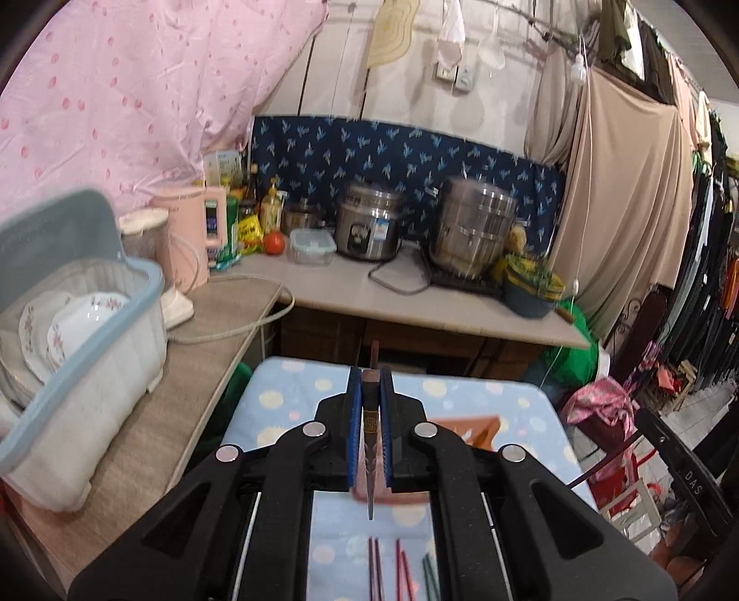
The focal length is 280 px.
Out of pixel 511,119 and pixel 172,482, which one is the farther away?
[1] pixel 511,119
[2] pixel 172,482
1
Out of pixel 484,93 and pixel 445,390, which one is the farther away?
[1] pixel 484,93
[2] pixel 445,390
1
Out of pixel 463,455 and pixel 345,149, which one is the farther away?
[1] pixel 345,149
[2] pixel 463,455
1
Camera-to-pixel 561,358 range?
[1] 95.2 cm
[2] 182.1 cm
1
